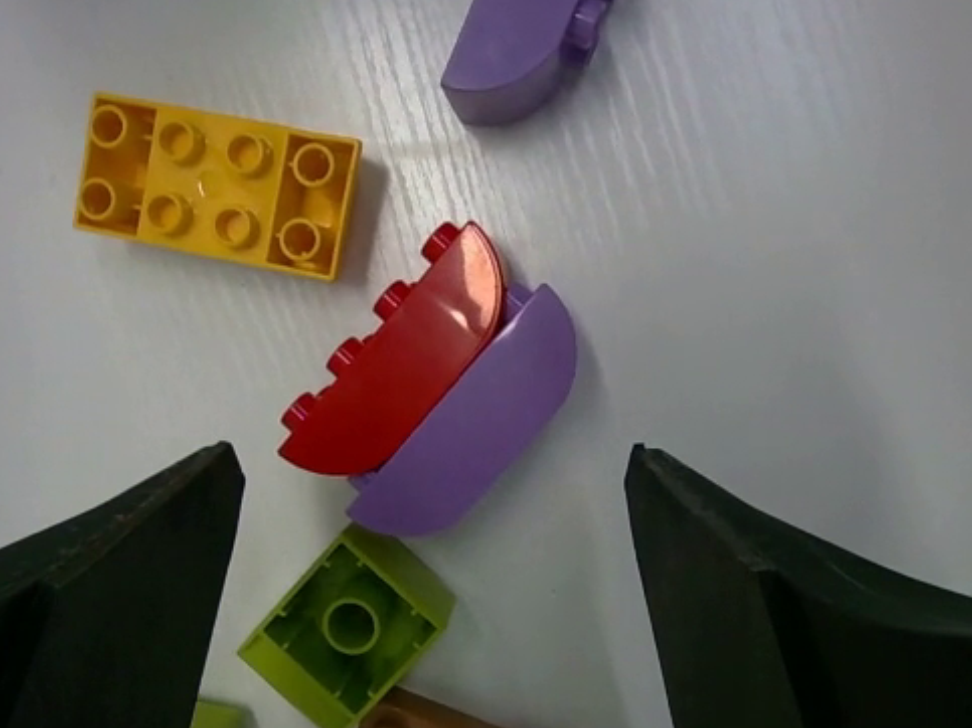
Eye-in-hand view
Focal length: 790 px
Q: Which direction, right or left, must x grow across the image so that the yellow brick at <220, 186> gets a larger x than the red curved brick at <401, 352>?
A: Left.
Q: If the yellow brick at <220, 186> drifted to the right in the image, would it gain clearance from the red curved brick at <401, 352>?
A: No.
